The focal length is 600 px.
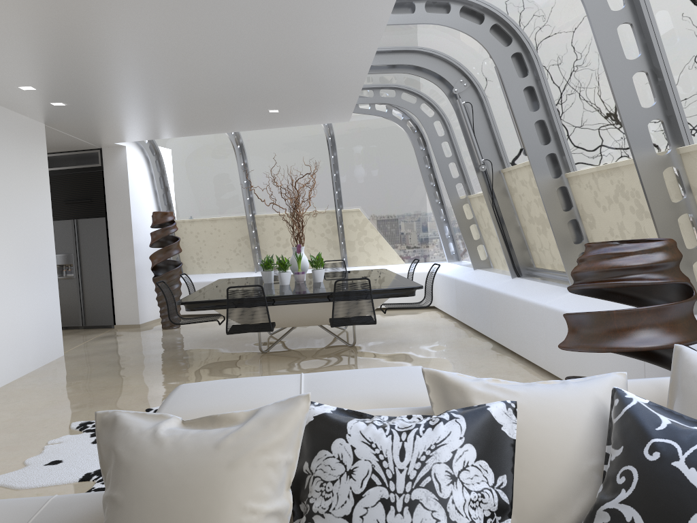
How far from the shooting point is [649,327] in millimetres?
2709

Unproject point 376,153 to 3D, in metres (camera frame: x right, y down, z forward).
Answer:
(0.45, -1.76, 9.86)

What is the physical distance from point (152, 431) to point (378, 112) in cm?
796

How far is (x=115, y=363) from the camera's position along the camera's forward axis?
689cm

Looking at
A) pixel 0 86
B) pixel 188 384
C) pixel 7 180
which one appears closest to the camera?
pixel 188 384

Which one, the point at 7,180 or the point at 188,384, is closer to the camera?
the point at 188,384

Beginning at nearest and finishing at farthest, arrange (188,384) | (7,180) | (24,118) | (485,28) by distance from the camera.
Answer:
(188,384) → (485,28) → (7,180) → (24,118)

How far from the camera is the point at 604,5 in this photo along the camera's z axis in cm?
352

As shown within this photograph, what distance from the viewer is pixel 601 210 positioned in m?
4.72

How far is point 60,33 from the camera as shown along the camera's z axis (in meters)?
4.34

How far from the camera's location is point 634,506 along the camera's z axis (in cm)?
127

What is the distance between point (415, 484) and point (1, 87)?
19.5 ft

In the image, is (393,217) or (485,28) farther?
(393,217)

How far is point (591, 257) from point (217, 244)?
28.3 feet

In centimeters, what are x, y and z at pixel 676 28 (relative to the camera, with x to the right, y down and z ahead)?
(180, -128, 331)

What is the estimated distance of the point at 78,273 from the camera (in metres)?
9.83

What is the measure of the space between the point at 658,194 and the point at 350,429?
2919 mm

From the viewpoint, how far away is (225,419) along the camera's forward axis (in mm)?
1527

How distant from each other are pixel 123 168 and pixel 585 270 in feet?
27.3

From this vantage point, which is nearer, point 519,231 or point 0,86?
point 0,86

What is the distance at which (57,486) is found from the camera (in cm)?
346

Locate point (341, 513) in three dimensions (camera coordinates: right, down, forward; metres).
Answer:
(-0.02, 0.56, 1.35)

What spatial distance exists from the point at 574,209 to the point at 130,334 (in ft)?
22.0
